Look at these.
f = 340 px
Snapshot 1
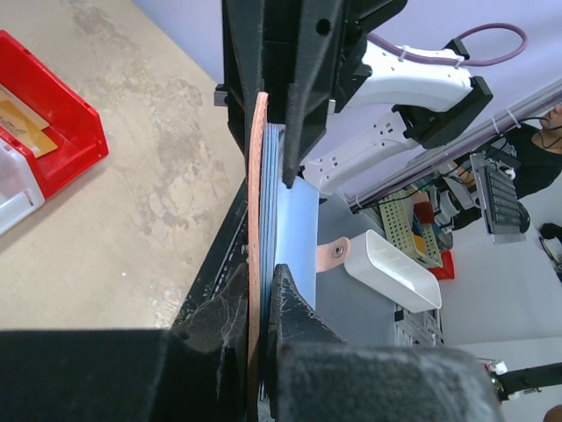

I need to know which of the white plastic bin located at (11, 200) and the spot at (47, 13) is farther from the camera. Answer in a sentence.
Of the white plastic bin located at (11, 200) and the spot at (47, 13), the more remote from the camera is the spot at (47, 13).
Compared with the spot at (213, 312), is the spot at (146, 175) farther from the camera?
Yep.
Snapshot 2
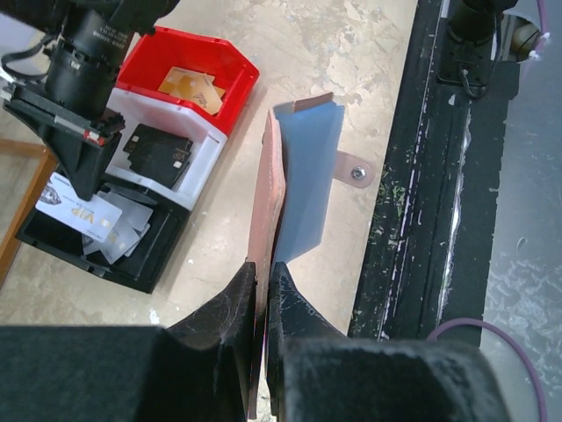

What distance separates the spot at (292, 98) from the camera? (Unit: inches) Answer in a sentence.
From where the picture was taken, the spot at (292, 98) is about 21.1 inches away.
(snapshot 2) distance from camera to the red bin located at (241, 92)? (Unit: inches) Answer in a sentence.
The red bin located at (241, 92) is at a depth of 20.3 inches.
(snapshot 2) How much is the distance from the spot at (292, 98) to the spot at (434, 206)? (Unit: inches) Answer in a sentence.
The spot at (292, 98) and the spot at (434, 206) sit about 10.5 inches from each other.
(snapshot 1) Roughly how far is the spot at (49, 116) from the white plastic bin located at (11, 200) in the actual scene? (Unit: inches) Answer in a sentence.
The distance separating the spot at (49, 116) and the white plastic bin located at (11, 200) is roughly 6.5 inches.
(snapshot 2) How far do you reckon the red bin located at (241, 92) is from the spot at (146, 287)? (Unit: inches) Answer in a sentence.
The straight-line distance between the red bin located at (241, 92) and the spot at (146, 287) is 12.2 inches.
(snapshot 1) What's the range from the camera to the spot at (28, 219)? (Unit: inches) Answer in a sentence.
The distance from the camera to the spot at (28, 219) is 16.5 inches.
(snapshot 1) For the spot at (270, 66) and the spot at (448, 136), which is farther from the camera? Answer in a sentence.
When the spot at (270, 66) and the spot at (448, 136) are compared by camera distance, the farther is the spot at (448, 136).
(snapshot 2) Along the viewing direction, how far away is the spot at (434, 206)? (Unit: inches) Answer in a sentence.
Measured from the camera, the spot at (434, 206) is 17.8 inches away.
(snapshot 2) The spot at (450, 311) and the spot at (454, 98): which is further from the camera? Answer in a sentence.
Between the spot at (450, 311) and the spot at (454, 98), the greater distance from the camera belongs to the spot at (454, 98).
